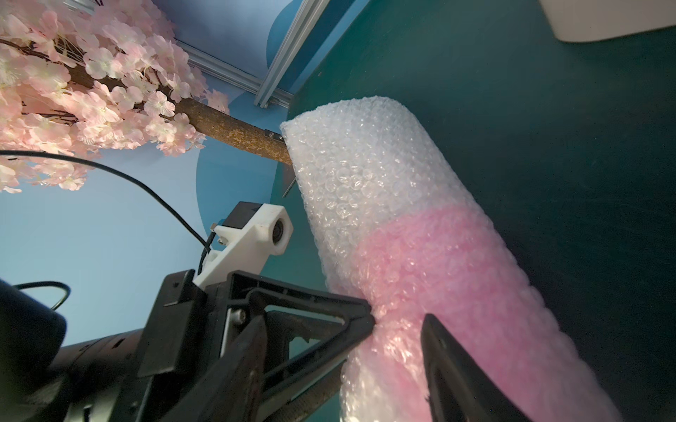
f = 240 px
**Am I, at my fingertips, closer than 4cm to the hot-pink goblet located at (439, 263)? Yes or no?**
No.

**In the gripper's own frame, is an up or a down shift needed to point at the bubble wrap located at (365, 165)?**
Up.

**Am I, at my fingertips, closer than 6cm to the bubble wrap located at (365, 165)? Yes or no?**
No.

